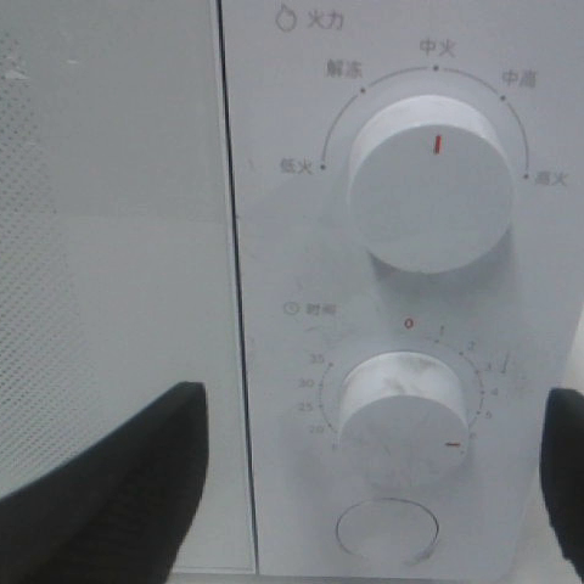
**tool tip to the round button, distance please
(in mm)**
The round button is 110 mm away.

